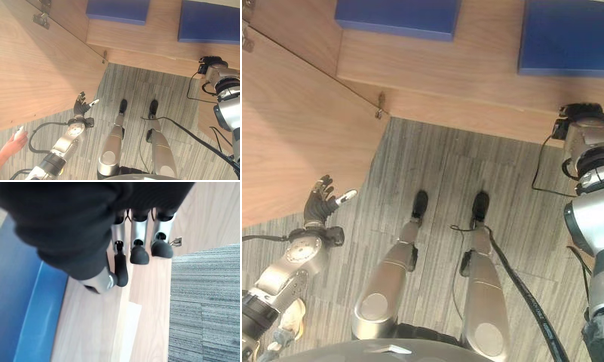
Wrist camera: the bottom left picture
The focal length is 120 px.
<question>What depth does the camera see the point at (31, 257) at?
[a] 7 cm [b] 13 cm [c] 4 cm</question>
<answer>[b]</answer>
<question>Which is closer: the point at (70, 223), the point at (102, 266)?
[a] the point at (102, 266) [b] the point at (70, 223)</question>
<answer>[b]</answer>
<question>Give me the direct distance from the point at (31, 257) to the point at (104, 340).
[a] 19 cm [b] 12 cm</question>
<answer>[b]</answer>
